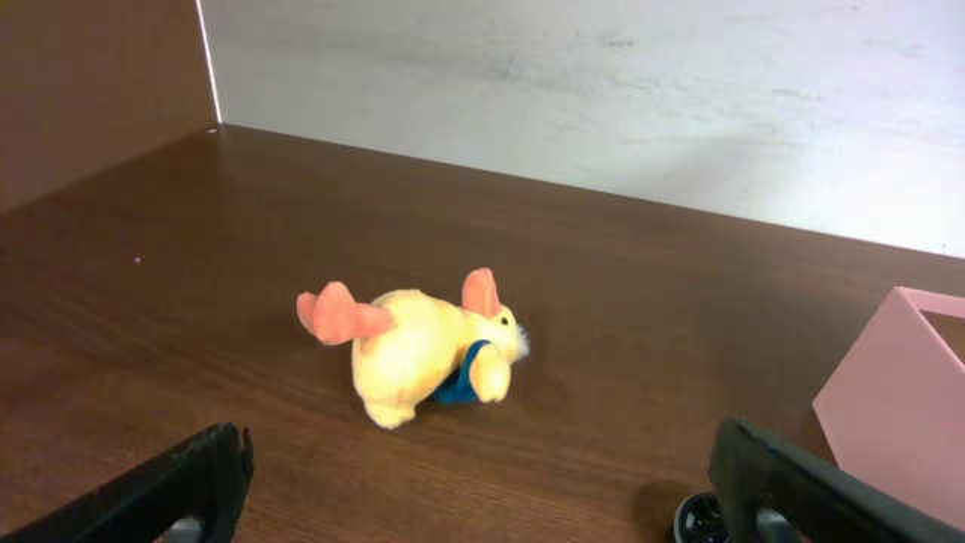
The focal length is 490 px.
Suppose the picture is reflected across a vertical line. Would the small black wheel at <698, 515> then sit to the right or left of the yellow plush toy at <438, 349>?
A) left
B) right
A)
If objects in the photo were listed from top to bottom, which of the small black wheel at <698, 515> or the yellow plush toy at <438, 349> would come later?
A) the small black wheel
B) the yellow plush toy
A)
If I add a logo on one half, which half keeps it off the small black wheel at <698, 515>, left or right?
A) left
B) right
A)
